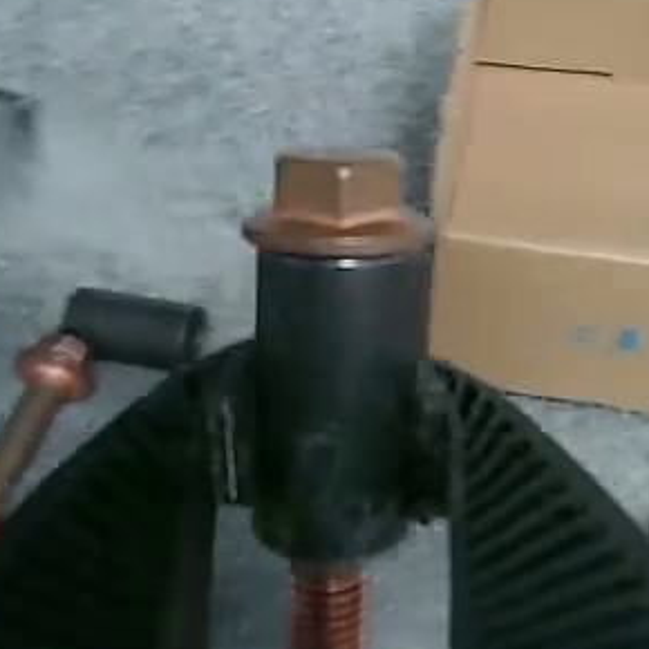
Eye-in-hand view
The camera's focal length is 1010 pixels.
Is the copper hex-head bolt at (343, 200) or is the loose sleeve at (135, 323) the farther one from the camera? loose sleeve
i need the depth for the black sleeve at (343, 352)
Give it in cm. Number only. 10.3
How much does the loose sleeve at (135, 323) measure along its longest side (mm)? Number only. 36
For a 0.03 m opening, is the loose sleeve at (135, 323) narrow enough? Yes.
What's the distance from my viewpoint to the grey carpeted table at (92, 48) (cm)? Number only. 38.5
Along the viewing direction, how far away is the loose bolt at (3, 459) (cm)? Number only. 23.1
